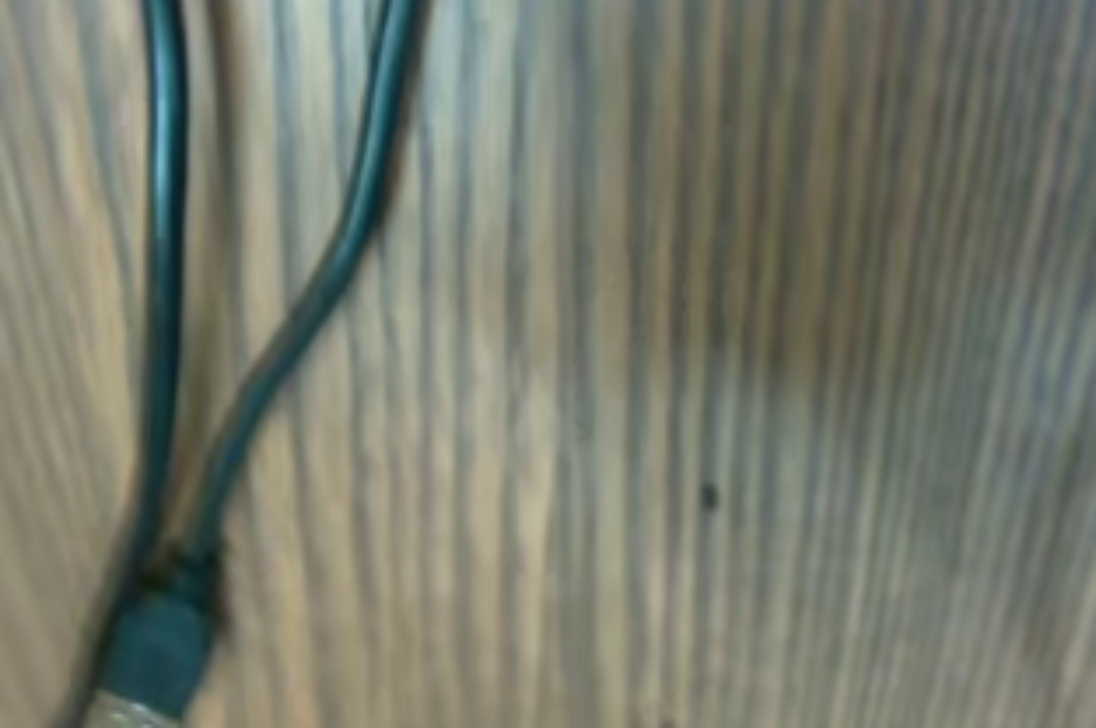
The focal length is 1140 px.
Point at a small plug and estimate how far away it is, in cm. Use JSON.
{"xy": [162, 624], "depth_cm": 19.2}
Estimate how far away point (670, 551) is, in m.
0.16
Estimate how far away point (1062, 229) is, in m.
0.13
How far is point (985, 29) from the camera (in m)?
0.12
